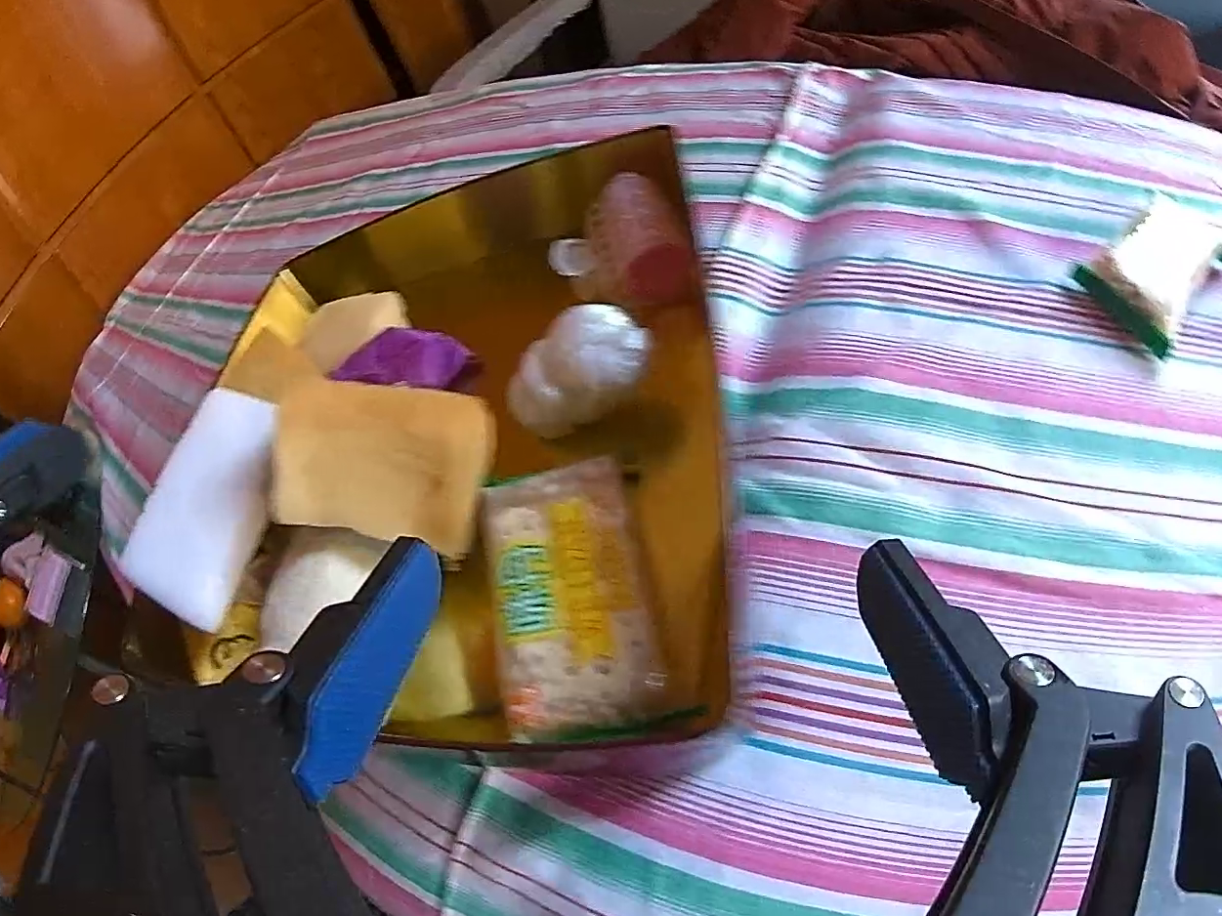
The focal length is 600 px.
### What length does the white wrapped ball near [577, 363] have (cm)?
6.2 centimetres

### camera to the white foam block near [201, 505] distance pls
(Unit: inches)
7.1 inches

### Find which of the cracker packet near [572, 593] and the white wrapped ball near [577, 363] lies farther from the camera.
the white wrapped ball

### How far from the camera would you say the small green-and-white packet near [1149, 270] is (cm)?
19.6 centimetres

